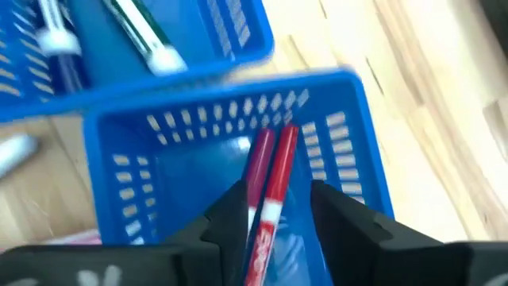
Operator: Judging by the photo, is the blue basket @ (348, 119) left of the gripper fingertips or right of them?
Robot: right
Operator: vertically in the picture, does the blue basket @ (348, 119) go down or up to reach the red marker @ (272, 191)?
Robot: down
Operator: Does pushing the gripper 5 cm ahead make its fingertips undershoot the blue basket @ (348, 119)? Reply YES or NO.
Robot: NO.
